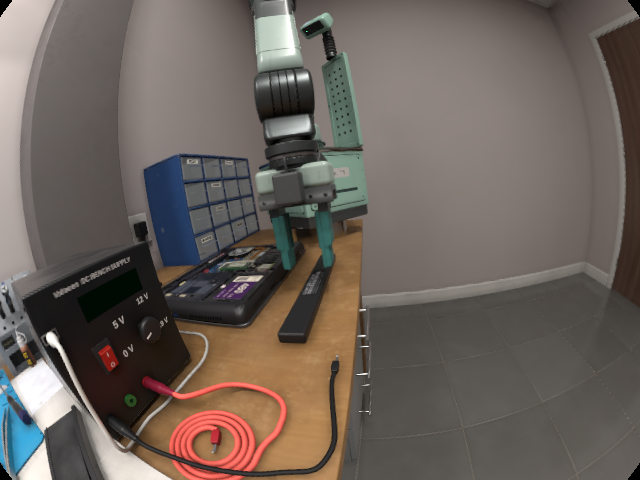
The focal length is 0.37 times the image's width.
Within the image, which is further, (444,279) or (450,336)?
(444,279)

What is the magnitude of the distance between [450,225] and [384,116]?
808 millimetres

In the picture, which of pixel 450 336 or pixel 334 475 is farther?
pixel 450 336

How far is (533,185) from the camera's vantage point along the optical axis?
1.154 m

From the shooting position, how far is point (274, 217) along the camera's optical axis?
0.981ft

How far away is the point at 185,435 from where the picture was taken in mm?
111

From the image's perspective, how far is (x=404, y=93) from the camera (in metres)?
1.198

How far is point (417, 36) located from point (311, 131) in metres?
1.598

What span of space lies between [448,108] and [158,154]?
1.547 m

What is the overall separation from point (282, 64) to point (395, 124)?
1.241 m

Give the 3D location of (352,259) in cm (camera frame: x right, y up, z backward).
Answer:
(6.4, -3.8, -45.6)

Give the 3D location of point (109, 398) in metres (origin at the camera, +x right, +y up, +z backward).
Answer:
(-0.162, -0.122, -0.098)

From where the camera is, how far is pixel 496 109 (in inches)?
42.70

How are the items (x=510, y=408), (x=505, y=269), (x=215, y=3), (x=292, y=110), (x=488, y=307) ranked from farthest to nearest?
(x=505, y=269) → (x=488, y=307) → (x=215, y=3) → (x=510, y=408) → (x=292, y=110)

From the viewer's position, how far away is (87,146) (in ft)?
0.840

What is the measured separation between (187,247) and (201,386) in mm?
475

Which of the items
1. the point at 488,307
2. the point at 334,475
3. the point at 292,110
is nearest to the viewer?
the point at 334,475

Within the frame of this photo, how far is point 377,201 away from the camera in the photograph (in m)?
1.418

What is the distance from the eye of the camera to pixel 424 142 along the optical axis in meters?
1.263

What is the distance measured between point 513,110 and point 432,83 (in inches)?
24.90

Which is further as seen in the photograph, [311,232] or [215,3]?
[215,3]

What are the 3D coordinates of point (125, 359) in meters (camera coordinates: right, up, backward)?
(-0.158, -0.097, -0.127)

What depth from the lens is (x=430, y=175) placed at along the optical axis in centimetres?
131.1
